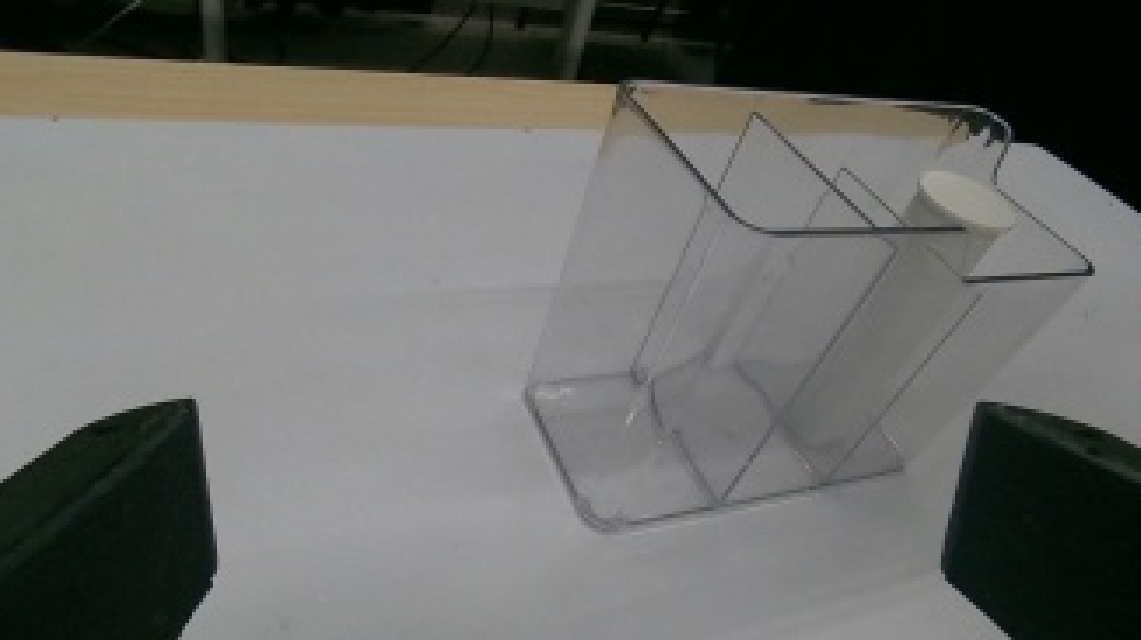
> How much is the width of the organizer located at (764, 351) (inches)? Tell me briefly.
Somewhere near 5.3 inches.
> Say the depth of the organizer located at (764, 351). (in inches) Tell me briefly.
6.8 inches from the camera.
